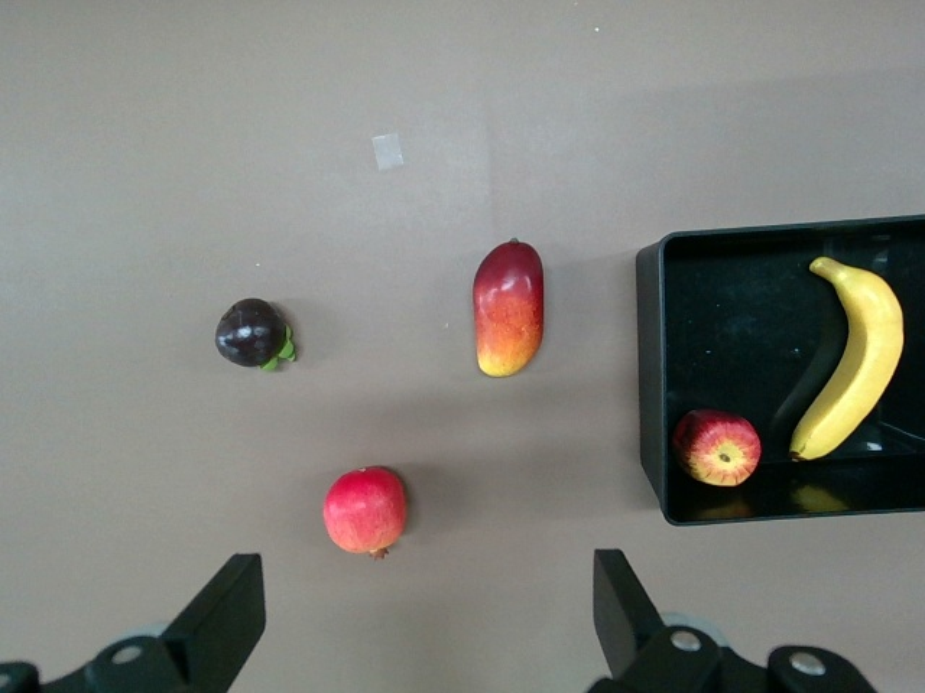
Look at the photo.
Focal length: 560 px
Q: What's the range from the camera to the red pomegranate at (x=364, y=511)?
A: Around 501 mm.
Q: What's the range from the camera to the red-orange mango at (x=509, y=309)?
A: Around 479 mm.
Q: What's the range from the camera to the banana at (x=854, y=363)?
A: Around 510 mm.
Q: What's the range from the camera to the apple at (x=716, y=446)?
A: Around 488 mm.
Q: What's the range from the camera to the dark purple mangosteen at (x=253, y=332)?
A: Around 491 mm.
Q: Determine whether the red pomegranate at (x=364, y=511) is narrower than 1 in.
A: No.
